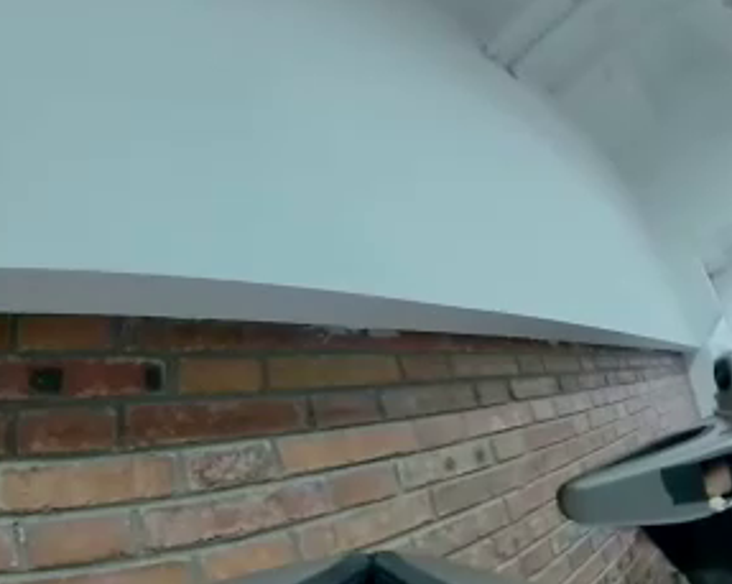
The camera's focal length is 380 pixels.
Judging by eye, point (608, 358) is 1.238 m from the camera.
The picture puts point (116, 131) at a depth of 0.354 m.
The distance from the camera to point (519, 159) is 1.035 m.
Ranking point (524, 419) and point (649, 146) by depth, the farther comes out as point (649, 146).
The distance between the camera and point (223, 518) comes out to 0.365 m.
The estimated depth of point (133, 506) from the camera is 0.322 m.
